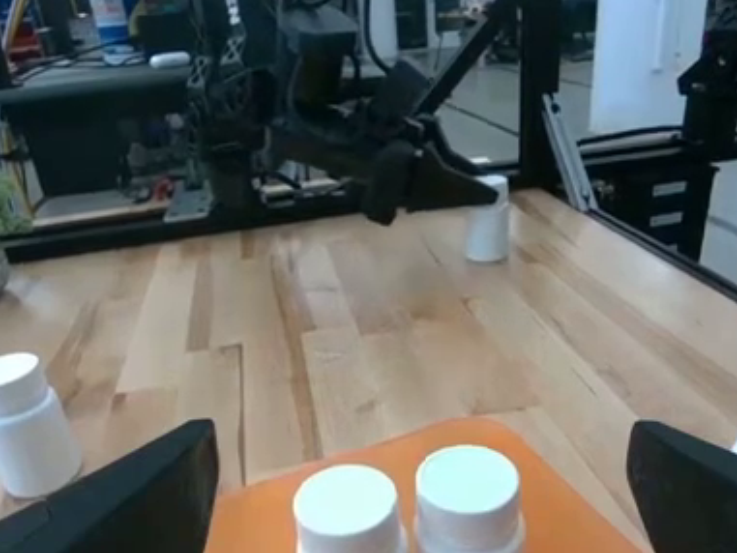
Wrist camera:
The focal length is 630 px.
Q: check: width of the white cap seen at (469, 513) < 2 centimetres?
A: no
Q: distance from camera to the white cap seen at (469, 513)? Say it as you would aloud.
A: twenty-one centimetres
